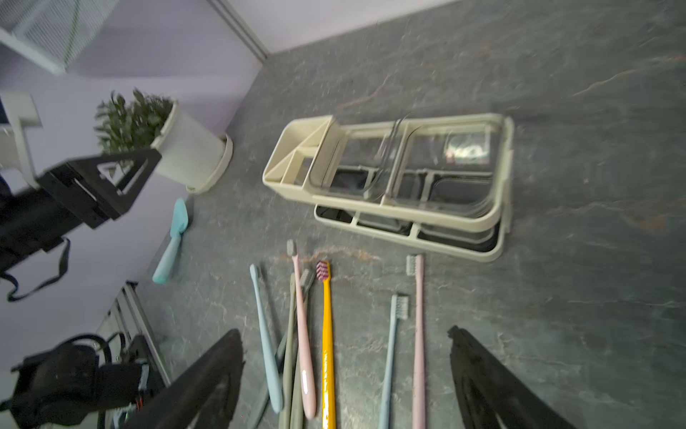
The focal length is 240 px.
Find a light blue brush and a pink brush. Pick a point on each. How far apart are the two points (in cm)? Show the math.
Light blue brush: at (179, 219), depth ≈ 58.7 cm
Pink brush: at (415, 260), depth ≈ 25.4 cm
Gap across the image ≈ 47.9 cm
Depth gap = 58.7 − 25.4 = 33.3 cm
Total distance = √(gap across the image² + depth gap²) = √(47.9² + 33.3²) = 58.3 cm
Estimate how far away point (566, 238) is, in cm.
20.1
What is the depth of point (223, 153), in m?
0.59
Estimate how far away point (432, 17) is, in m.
0.40
